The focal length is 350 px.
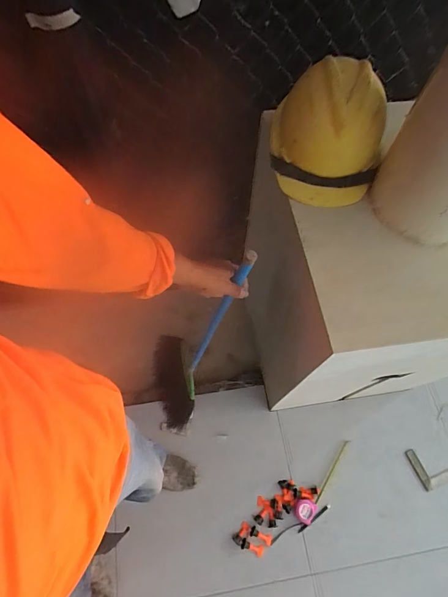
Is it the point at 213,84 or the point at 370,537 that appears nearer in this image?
the point at 213,84

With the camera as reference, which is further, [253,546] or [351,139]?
[253,546]

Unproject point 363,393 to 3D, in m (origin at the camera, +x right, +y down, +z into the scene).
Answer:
(0.543, 0.367, 1.352)

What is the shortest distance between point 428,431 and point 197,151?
51.49 inches

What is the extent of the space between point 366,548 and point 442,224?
3.684ft

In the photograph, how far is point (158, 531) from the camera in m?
1.13

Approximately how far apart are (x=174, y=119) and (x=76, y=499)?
92.2cm

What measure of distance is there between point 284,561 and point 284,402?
48.9 centimetres

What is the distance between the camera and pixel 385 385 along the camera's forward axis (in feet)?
4.34

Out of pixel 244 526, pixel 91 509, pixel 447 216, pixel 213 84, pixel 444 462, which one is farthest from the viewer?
pixel 444 462

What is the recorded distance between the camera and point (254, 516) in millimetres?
1165

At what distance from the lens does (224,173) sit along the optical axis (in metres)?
1.10

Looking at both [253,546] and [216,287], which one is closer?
[216,287]

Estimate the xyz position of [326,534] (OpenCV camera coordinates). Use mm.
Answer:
(345, 795, 1171)

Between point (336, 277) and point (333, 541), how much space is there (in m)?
1.02

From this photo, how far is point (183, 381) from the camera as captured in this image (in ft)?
4.32

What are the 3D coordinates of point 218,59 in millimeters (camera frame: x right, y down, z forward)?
(-13, -548, 799)

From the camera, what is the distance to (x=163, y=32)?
0.71 m

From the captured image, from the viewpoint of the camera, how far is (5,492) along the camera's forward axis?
0.849ft

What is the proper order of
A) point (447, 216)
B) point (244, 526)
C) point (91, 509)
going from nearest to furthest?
1. point (91, 509)
2. point (447, 216)
3. point (244, 526)

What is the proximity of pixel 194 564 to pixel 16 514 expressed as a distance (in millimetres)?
1073

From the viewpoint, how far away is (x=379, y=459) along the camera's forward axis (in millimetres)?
1283

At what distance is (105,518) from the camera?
414 millimetres
